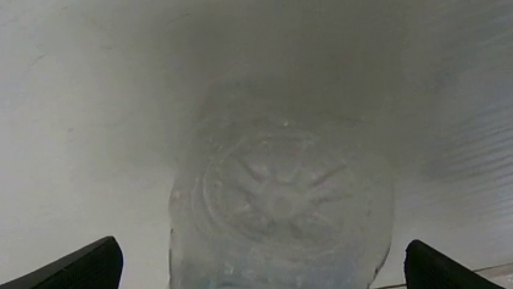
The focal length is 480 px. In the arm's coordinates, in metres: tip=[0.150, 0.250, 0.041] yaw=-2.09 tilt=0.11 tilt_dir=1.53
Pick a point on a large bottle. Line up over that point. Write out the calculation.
Large bottle: pixel (280, 206)
Spot straight below the gripper: (262, 249)
Gap right in the picture ≈ 0.005 m
Gap up in the picture ≈ 0.025 m
Picture right, in the arm's axes = (cos(yaw), sin(yaw)) = (cos(-2.09), sin(-2.09)) = (-0.496, -0.868)
Picture up, in the arm's axes = (-sin(yaw), cos(yaw)) = (0.868, -0.496)
Move = gap right * picture right + gap up * picture up = 0.005 * (-0.496, -0.868) + 0.025 * (0.868, -0.496) = (0.019, -0.017) m
Target = tip + move = (0.150, 0.250) + (0.019, -0.017) = (0.169, 0.233) m
Length of the move = sqrt(0.019^2 + (-0.017)^2) = 0.025 m
Lined up already (within 0.02 m)? 0.025 >= 0.02, so no
